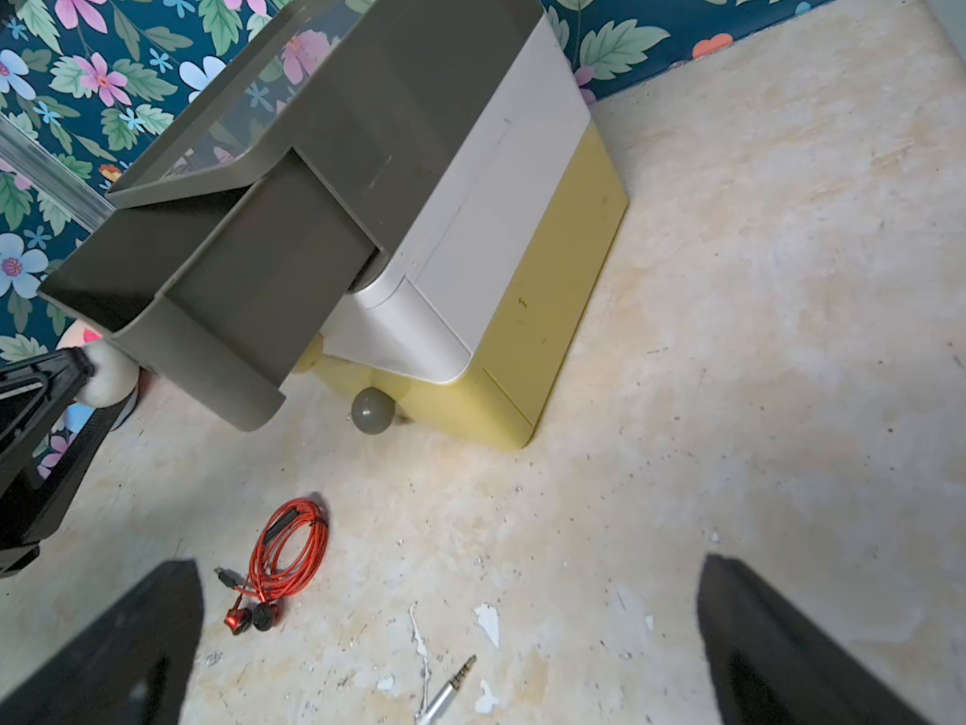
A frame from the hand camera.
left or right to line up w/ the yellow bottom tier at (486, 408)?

right

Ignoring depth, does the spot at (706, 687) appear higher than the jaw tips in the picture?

no

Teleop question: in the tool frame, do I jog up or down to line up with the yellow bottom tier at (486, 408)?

down

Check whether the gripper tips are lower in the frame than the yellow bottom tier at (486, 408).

yes

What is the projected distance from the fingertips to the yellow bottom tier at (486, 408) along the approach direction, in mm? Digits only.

164

